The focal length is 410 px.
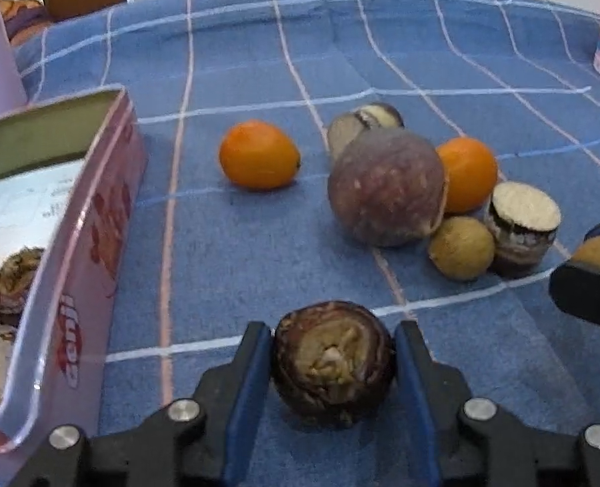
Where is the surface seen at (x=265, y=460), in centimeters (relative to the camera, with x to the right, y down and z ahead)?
(-1.1, 6.6, 11.2)

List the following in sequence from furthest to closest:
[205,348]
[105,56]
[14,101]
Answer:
[105,56], [14,101], [205,348]

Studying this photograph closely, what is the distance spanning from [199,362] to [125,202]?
94 millimetres

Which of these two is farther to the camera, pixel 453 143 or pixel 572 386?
pixel 453 143

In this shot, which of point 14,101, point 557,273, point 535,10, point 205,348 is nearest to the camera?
point 557,273

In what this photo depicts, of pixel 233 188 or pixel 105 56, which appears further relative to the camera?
pixel 105 56

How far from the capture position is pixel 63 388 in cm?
10.4

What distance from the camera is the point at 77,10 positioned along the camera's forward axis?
316.7 centimetres

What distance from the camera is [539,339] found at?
0.438ft

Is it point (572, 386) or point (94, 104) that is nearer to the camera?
point (572, 386)

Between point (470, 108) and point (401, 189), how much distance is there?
0.577ft

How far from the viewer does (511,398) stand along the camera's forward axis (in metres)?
0.118

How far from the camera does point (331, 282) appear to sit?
161mm

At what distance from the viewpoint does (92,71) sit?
353 millimetres

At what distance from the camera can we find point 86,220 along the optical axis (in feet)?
0.462

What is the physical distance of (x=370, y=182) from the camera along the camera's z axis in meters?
0.147

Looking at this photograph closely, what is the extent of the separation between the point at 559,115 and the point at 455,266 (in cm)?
22.0

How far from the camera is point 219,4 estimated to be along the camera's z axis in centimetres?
36.3

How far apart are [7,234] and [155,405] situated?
147 millimetres

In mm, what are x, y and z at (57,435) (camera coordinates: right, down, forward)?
(-52, 41, 69)

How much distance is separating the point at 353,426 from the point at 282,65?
304 millimetres

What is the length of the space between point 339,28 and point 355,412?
372 mm

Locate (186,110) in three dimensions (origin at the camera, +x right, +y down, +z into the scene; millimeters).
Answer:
(-84, -96, 278)
